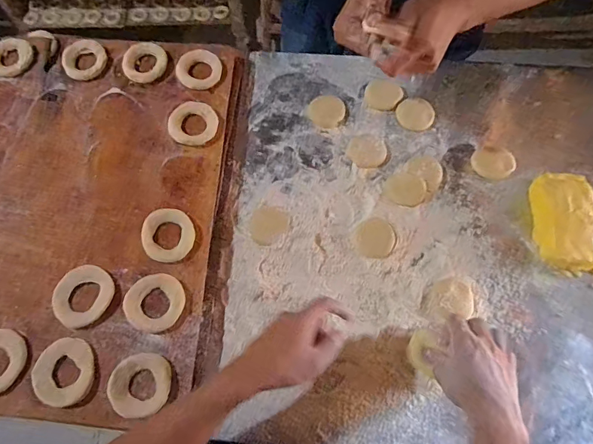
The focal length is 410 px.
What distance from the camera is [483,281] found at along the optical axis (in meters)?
0.62

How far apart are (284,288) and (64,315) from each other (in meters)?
0.30

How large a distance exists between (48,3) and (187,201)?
154.4 cm

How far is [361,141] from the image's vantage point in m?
0.70

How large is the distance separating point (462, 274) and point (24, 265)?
63.4 cm

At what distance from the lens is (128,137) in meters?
0.64

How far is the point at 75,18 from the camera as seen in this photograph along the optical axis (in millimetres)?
1669

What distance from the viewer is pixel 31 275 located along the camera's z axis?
21.99 inches

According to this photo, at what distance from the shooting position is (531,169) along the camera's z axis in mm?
686

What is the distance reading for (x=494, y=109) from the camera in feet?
2.38

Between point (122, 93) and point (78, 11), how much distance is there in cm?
134.6

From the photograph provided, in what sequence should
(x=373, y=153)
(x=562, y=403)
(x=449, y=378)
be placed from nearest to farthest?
(x=449, y=378)
(x=562, y=403)
(x=373, y=153)

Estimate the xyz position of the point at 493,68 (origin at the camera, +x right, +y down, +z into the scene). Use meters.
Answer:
(0.348, -0.274, 0.770)

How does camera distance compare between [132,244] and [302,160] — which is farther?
[302,160]

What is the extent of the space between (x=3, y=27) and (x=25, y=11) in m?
0.38

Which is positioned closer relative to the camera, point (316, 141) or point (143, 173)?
point (143, 173)

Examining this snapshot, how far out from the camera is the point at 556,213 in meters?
0.63

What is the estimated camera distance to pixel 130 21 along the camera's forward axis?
1.65 metres

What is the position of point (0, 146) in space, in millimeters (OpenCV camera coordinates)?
(-474, -121, 625)

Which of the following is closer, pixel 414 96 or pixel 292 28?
pixel 414 96

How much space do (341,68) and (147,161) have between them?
0.38m

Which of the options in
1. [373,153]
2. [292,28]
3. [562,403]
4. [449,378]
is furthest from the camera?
[292,28]

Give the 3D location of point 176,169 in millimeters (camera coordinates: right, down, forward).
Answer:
(-186, -81, 625)
